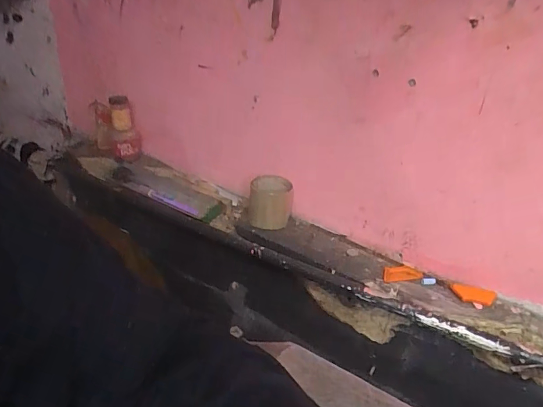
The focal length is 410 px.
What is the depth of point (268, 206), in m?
0.846
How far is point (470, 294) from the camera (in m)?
0.690
